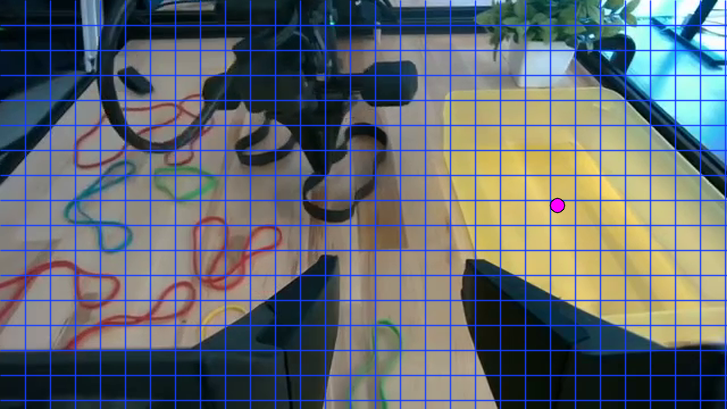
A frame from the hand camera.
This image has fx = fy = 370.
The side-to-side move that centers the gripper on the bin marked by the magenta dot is 16.9 centimetres right.
